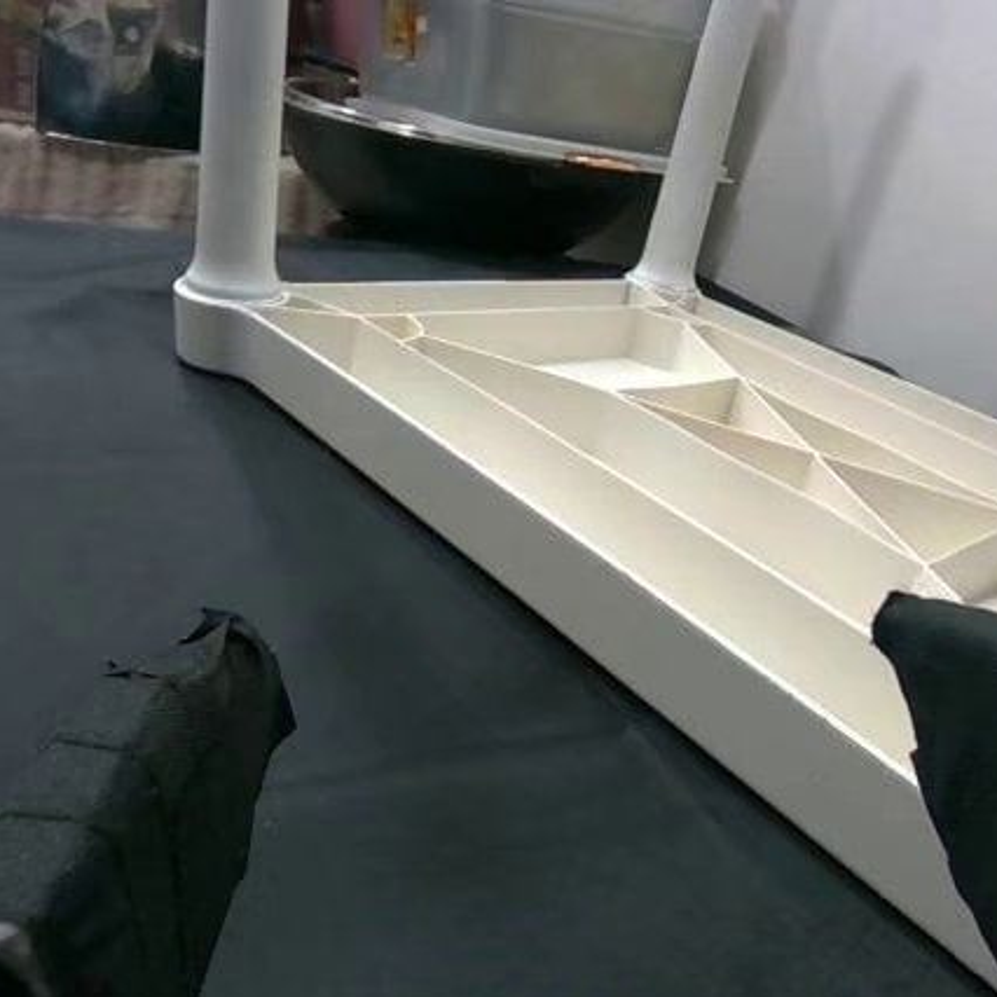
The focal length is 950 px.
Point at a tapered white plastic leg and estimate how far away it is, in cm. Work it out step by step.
Pixel: (232, 267)
Edge pixels: (203, 149), (280, 151)
Size in pixels = √((280 − 203)² + (151 − 149)²) = 77 px
Real size ≈ 3.3 cm
Distance from the camera = focal length × real size / size in pixels = 950 × 3.3 / 77 = 40.7 cm
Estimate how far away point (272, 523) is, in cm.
32.3
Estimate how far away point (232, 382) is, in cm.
42.7
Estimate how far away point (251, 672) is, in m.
0.092
